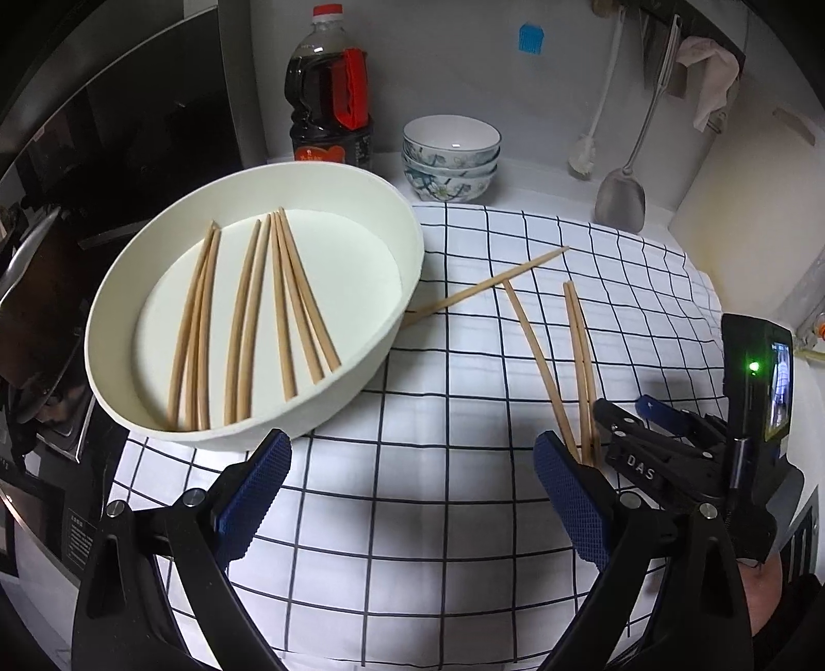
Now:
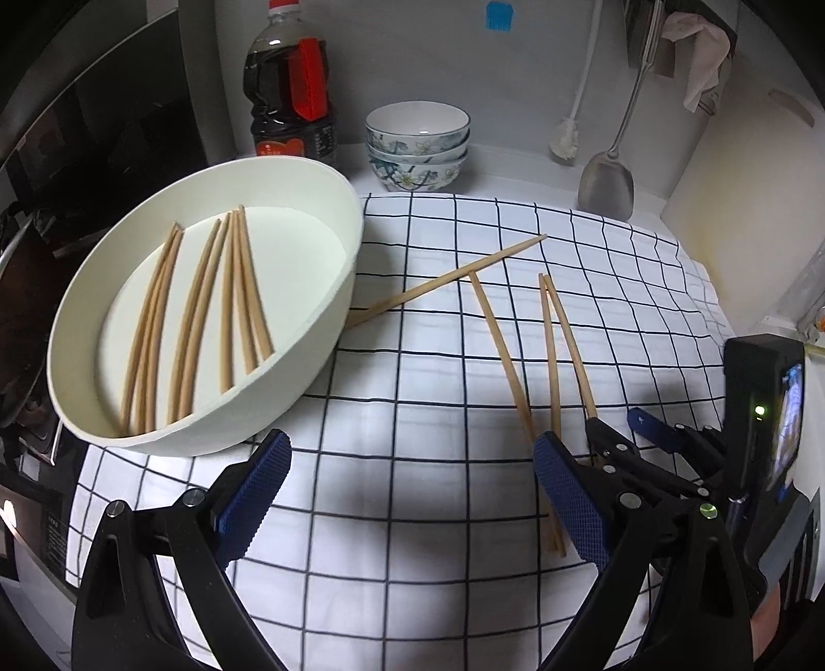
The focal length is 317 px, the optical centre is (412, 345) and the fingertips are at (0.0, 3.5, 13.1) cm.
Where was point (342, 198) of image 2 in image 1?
[393, 207]
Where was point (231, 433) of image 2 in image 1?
[291, 428]
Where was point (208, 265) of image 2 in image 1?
[254, 264]
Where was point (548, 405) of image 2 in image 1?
[576, 400]
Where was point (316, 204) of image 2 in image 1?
[362, 211]
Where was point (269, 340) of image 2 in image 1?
[329, 340]
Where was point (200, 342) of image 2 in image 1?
[254, 341]
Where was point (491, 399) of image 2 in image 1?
[529, 394]
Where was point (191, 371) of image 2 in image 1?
[247, 369]
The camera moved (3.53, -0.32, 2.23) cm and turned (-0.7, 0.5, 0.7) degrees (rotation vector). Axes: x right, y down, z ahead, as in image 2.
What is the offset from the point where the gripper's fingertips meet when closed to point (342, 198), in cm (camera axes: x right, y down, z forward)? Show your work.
Same point in image 1: (393, 207)
Lens distortion: too large to triangulate
Estimated depth ≈ 22.3 cm
Right of the camera ≈ -5.5 cm
Down from the camera ≈ -11.4 cm
From the fingertips = (right, down, depth) - fingertips = (-5.5, -11.4, 22.3) - (0.0, 3.5, 13.1) = (-5.5, -14.9, 9.2) cm
If I closed now, would that point be between the fingertips? no
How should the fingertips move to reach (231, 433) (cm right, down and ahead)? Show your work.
Same point in image 1: (291, 428)
Lens distortion: too large to triangulate
Estimated depth ≈ 14.8 cm
Right of the camera ≈ -9.9 cm
Down from the camera ≈ 4.8 cm
From the fingertips = (right, down, depth) - fingertips = (-9.9, 4.8, 14.8) - (0.0, 3.5, 13.1) = (-9.9, 1.3, 1.7) cm
If I closed now, would that point be between the fingertips? no
